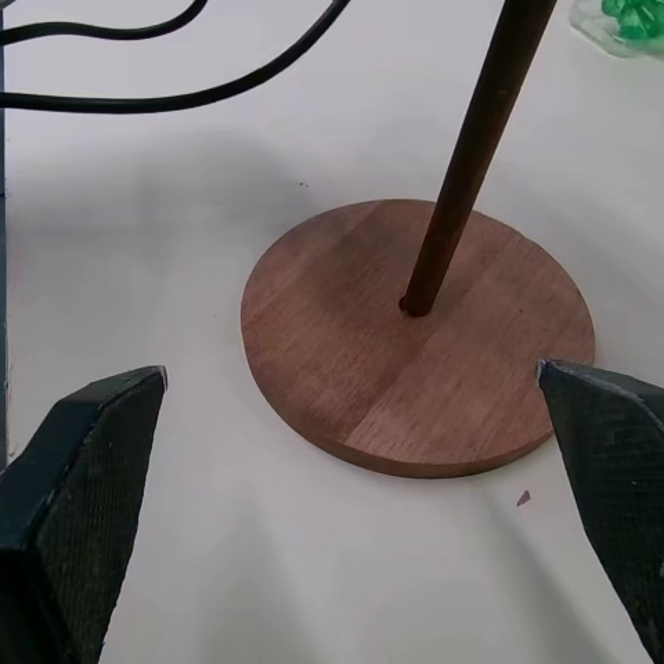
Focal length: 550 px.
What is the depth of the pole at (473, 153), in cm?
15.9
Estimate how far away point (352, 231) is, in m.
0.246
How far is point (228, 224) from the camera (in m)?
0.269
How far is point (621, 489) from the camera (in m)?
0.077
